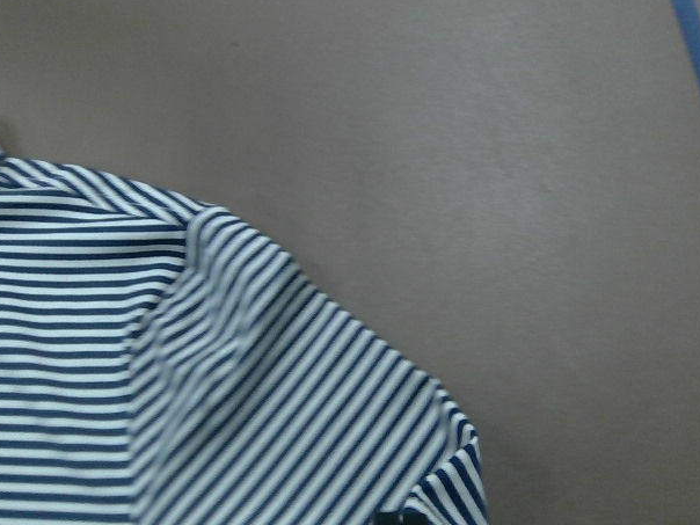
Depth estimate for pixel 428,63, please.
25.4 centimeters

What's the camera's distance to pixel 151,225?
22.7 centimeters

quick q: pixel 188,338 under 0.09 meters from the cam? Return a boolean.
False

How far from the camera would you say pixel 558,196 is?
22.2 centimeters

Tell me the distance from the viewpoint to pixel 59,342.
22.6 centimeters

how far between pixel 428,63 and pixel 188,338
16.6 centimeters

